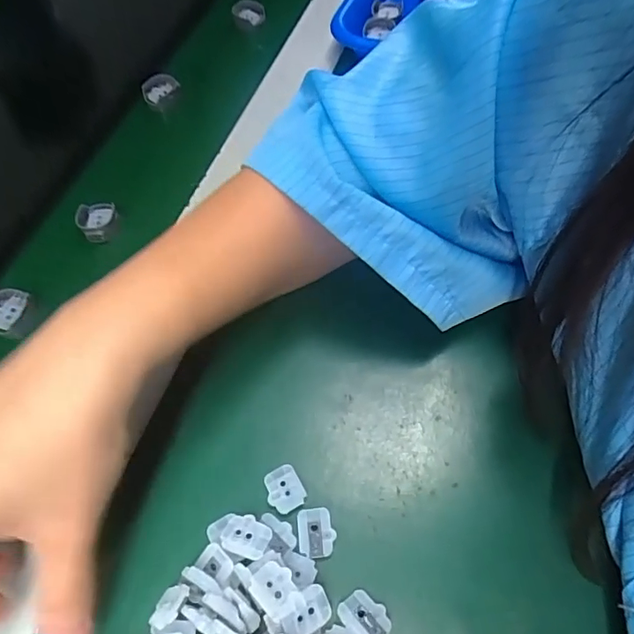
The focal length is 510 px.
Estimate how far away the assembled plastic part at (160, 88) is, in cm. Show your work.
Endpoints: (172, 76), (146, 102)
Real size ~ 3.0 cm
Size in the image = sqrt((172 - 146)**2 + (102 - 76)**2) = 37 px
Depth = focal length * real size / size in the image = 510 * 3.0 / 37 = 41.4 cm
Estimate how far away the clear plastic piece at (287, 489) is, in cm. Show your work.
Endpoints: (272, 470), (294, 510)
Real size ~ 2.2 cm
Size in the image = sqrt((294 - 272)**2 + (510 - 470)**2) = 46 px
Depth = focal length * real size / size in the image = 510 * 2.2 / 46 = 24.4 cm
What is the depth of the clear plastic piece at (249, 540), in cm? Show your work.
Endpoints: (226, 524), (265, 551)
Real size ~ 2.2 cm
Size in the image = sqrt((265 - 226)**2 + (551 - 524)**2) = 47 px
Depth = focal length * real size / size in the image = 510 * 2.2 / 47 = 23.9 cm
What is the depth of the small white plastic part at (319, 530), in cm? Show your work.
Endpoints: (315, 507), (315, 559)
Real size ~ 2.4 cm
Size in the image = 559 - 507 = 52 px
Depth = focal length * real size / size in the image = 510 * 2.4 / 52 = 23.5 cm
